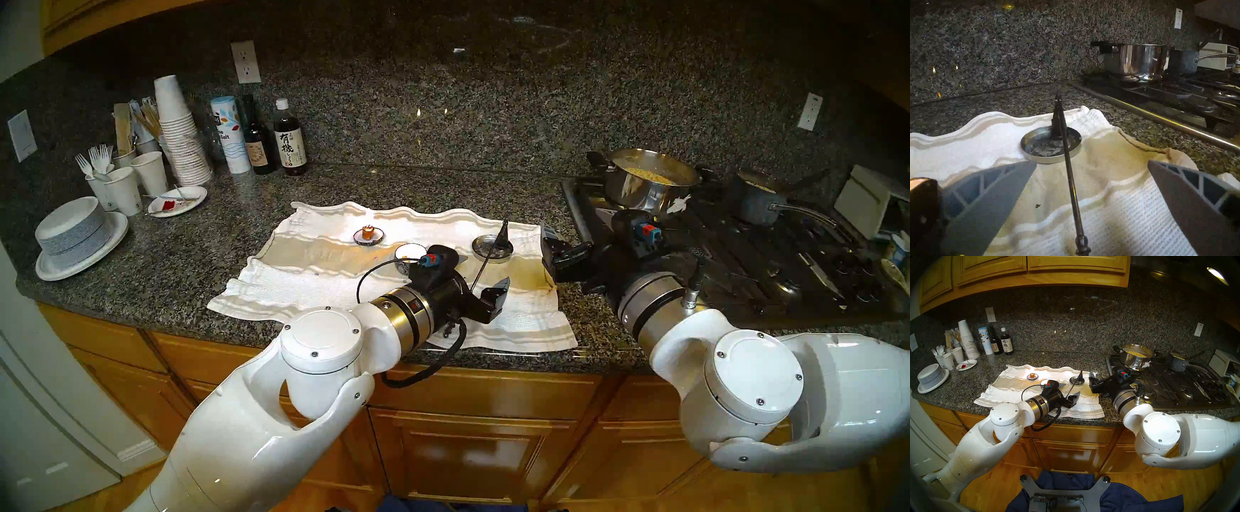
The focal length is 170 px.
Which sits closer to the camera, pixel <1133, 78> or pixel <1065, 47>, in this frame? pixel <1133, 78>
What's the distance from my viewpoint to pixel <1205, 247> (millimetres)? Leave out the unit. 56
How far from pixel <1095, 129> is pixel <942, 37> (millimetres)? Leave out the unit. 469
